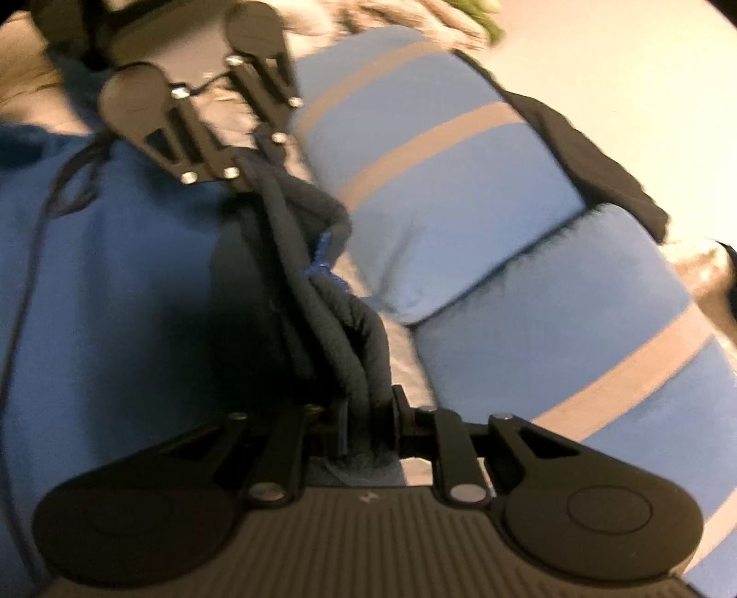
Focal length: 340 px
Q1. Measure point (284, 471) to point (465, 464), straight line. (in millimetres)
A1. approx. 38 mm

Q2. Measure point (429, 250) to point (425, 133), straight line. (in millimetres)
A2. approx. 170 mm

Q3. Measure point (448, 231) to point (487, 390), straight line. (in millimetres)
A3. approx. 187 mm

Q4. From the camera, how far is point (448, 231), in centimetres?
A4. approx. 39.1 cm

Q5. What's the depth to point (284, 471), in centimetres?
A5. approx. 6.3 cm

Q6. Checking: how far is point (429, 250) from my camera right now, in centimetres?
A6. approx. 39.8 cm

